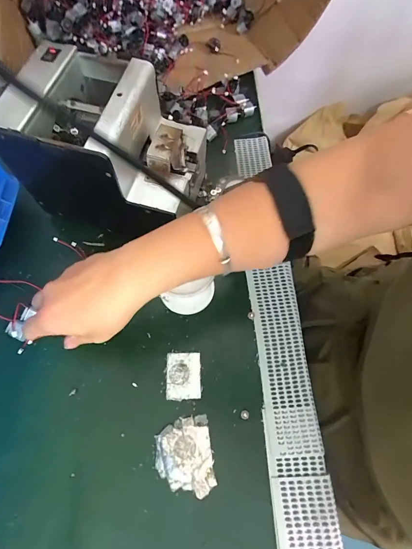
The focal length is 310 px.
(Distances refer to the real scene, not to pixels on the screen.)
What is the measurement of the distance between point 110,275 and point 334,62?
2.491ft

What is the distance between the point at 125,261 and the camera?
22.9cm

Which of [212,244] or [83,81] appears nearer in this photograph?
[212,244]

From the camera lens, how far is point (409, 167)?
0.200 m

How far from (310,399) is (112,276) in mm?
232

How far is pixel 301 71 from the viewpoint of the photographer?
74.7 cm

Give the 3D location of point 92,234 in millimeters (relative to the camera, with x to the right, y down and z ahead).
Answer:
(-143, -51, 383)

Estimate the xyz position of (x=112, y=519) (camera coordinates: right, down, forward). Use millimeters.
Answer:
(-88, 229, 289)

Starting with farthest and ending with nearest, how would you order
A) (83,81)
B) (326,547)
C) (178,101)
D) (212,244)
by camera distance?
1. (178,101)
2. (83,81)
3. (326,547)
4. (212,244)

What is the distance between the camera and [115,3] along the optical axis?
47.2cm

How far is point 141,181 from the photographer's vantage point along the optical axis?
32.5 cm

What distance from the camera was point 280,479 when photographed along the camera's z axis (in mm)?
291

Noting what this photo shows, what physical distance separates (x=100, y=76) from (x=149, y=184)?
12.4 centimetres

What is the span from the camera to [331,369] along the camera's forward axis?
13.55 inches

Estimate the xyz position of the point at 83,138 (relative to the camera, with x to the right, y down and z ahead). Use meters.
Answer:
(-0.137, -0.152, 0.338)

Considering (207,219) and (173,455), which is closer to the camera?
(207,219)

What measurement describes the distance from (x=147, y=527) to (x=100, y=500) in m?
0.052

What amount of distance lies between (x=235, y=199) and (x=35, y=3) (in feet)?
1.528

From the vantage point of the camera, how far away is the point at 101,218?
370 millimetres

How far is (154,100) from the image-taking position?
326 mm

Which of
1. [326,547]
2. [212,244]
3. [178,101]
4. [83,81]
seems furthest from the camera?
[178,101]

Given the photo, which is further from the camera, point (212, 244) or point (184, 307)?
point (184, 307)

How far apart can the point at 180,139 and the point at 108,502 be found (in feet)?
1.229
